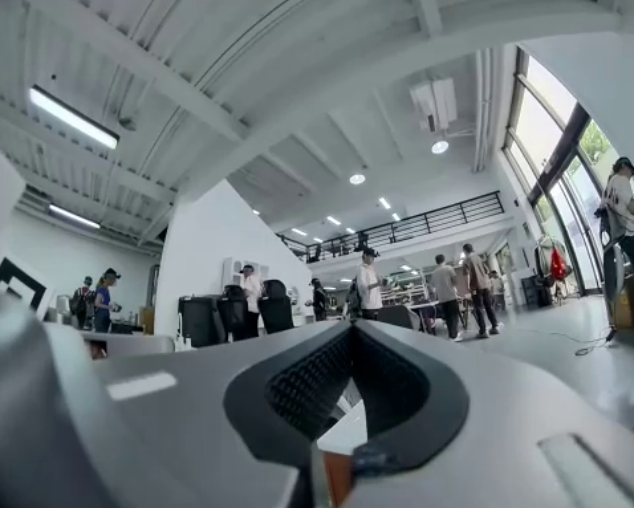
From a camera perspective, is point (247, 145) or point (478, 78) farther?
point (478, 78)

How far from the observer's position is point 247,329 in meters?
2.008

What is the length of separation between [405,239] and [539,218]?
3.922m

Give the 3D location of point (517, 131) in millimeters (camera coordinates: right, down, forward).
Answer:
(4511, -2671, 2599)

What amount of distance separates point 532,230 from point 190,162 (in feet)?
22.151

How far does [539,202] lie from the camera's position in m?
2.792

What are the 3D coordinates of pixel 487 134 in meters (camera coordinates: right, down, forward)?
(4.402, -3.048, 3.463)

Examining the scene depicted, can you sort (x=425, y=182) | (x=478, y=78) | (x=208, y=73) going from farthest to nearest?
(x=425, y=182) > (x=478, y=78) > (x=208, y=73)

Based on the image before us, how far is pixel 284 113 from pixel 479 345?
3.618m

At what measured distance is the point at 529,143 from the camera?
2.347 m

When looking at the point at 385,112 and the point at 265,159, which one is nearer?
the point at 385,112

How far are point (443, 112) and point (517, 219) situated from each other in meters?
3.521

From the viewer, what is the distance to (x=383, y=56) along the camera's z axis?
0.894 metres

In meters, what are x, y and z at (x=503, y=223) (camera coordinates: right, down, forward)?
(5.238, -0.699, 4.148)

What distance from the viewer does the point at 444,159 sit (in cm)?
539.0

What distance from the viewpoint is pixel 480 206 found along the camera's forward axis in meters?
4.748

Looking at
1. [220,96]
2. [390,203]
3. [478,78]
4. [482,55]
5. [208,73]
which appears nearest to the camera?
[208,73]

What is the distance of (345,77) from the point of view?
106.9cm

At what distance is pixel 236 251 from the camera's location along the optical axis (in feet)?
13.250

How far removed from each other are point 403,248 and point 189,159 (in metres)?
5.960

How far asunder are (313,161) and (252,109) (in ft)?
18.737

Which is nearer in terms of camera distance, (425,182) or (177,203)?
(177,203)

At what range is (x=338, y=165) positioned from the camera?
704.4 cm
